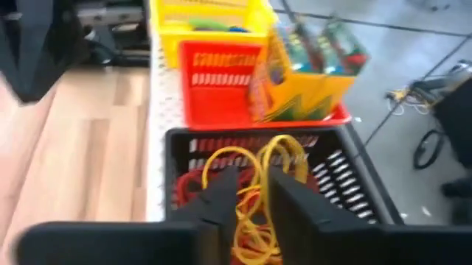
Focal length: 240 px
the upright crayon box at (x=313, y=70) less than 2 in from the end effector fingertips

No.

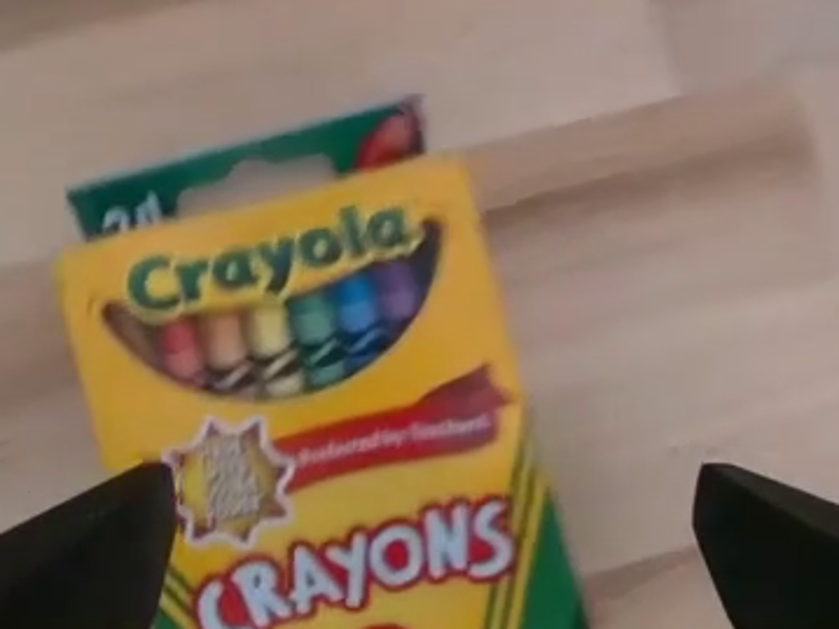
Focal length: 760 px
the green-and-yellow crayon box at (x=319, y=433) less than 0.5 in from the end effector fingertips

No.

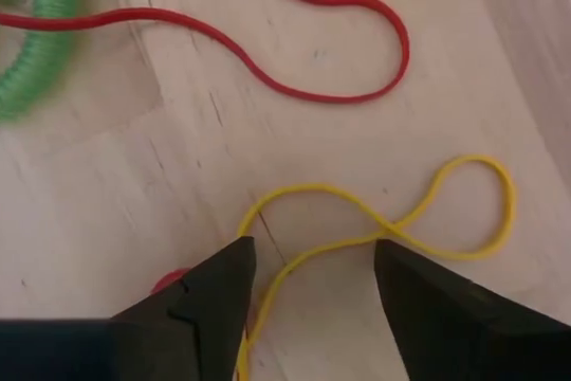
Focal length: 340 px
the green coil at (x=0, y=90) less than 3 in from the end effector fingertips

No.

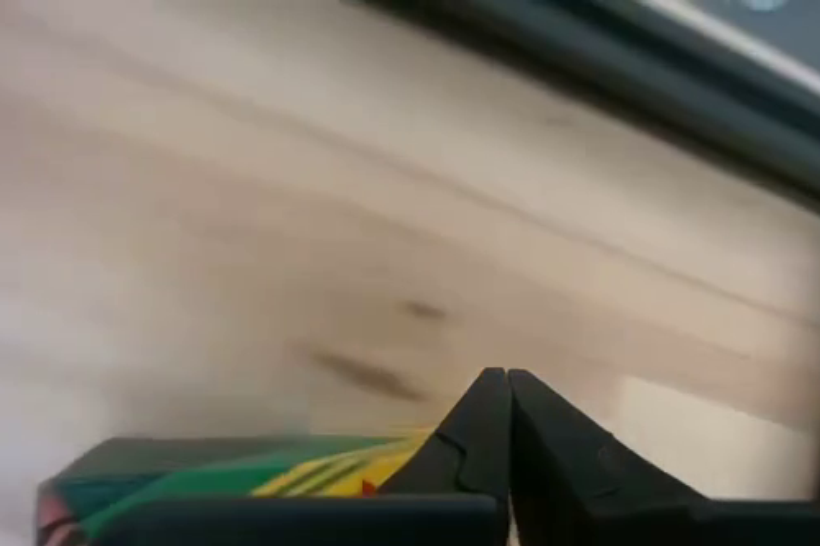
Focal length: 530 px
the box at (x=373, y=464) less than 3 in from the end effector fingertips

Yes.

